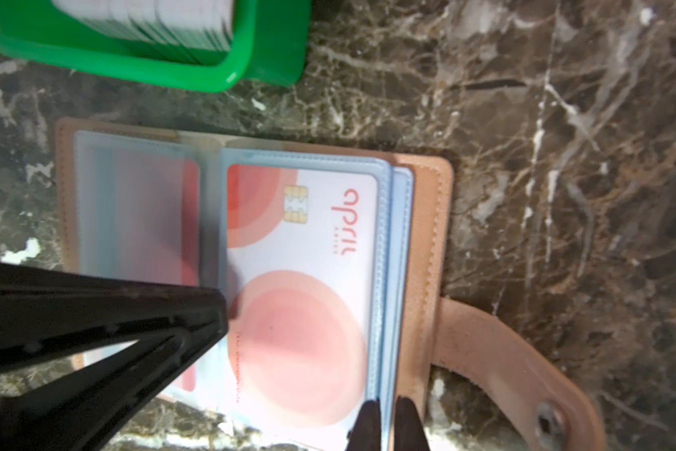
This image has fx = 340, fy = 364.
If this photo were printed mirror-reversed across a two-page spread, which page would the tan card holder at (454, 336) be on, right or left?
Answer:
left
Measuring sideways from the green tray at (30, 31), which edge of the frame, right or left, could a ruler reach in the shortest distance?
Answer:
left
